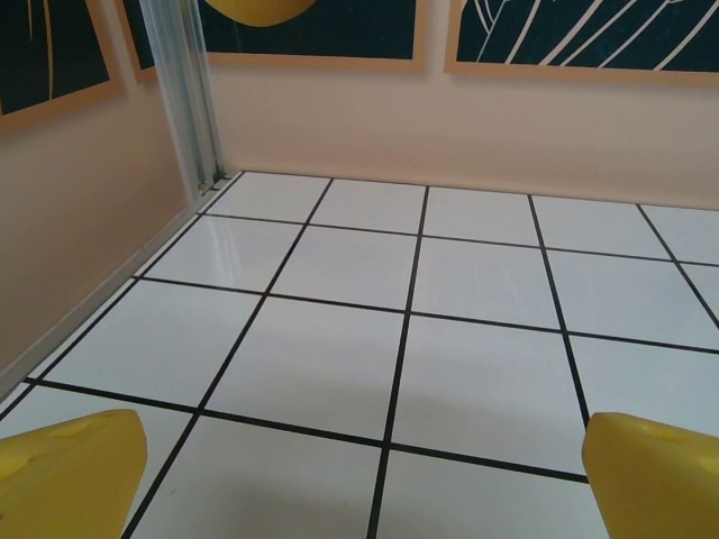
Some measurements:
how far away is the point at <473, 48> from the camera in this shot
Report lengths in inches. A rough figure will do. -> 16 inches
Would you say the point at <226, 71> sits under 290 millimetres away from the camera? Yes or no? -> no
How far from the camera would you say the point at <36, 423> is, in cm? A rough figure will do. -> 23 centimetres
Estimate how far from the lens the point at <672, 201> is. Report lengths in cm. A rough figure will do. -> 45 centimetres
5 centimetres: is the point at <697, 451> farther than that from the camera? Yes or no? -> yes
